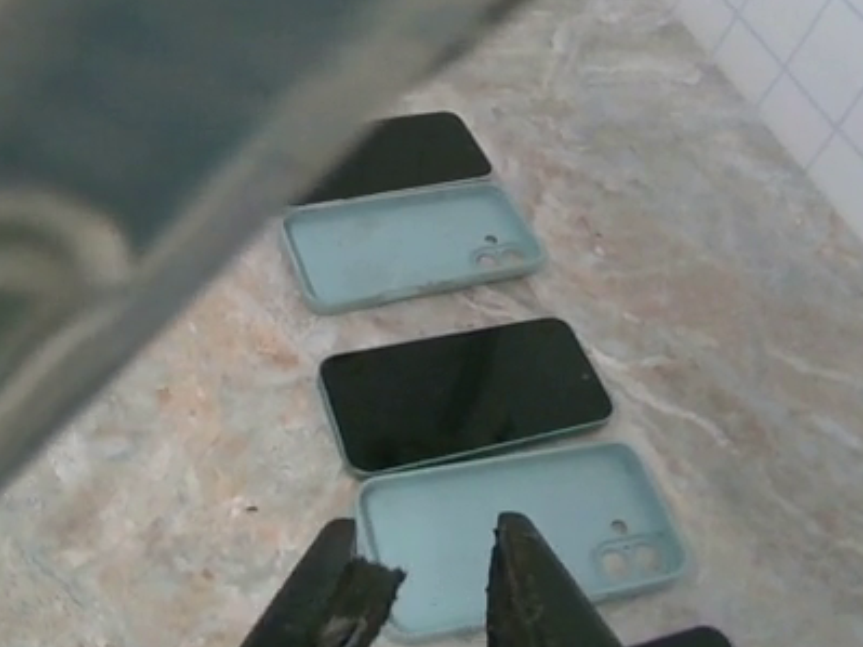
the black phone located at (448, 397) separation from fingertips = 0.338 meters.
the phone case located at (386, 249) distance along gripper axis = 0.381 meters.
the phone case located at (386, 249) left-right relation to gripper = Left.
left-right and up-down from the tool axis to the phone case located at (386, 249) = Left by 0.021 meters, down by 0.146 meters.
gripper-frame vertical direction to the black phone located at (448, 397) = Down.
